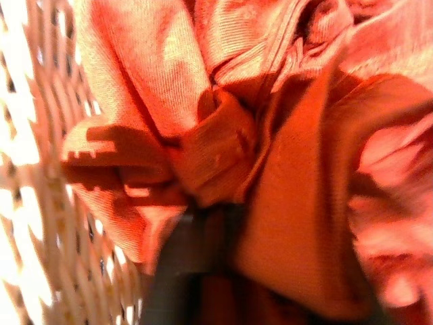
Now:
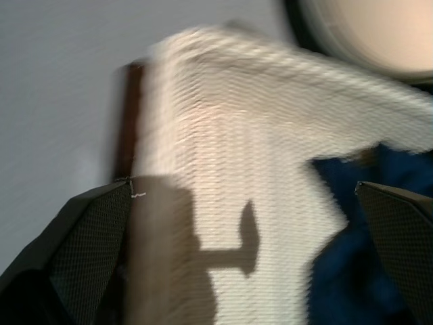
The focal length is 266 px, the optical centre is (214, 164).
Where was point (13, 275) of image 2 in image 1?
on the gripper
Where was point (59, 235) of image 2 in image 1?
on the gripper
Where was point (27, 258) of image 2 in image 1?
on the gripper
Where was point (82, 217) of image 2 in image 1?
on the gripper
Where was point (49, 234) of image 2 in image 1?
on the gripper
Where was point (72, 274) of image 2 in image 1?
on the gripper
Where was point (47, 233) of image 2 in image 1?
on the gripper
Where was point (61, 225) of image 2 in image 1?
on the gripper
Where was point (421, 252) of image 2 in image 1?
on the gripper
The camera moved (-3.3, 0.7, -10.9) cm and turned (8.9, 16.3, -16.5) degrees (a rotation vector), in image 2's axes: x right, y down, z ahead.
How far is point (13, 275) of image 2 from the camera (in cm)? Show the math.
In image 1: it moves with the camera, so can't triangulate
Depth by eye ≈ 5.8 cm
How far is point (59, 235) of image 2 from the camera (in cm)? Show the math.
In image 1: it moves with the camera, so can't triangulate
Depth by eye ≈ 6.8 cm
